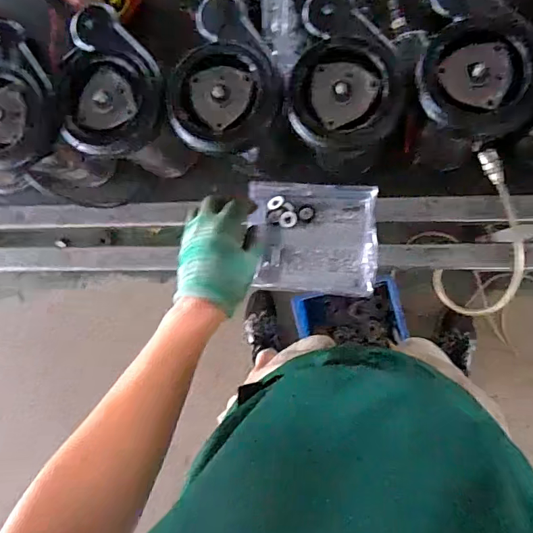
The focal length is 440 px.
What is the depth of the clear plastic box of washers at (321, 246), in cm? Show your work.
Edge pixels: (253, 237), (377, 237)
Actual size: about 16.6 cm
Apparent size = 377 - 253 = 124 px
Depth = focal length * actual size / apparent size = 440 * 16.6 / 124 = 58.9 cm
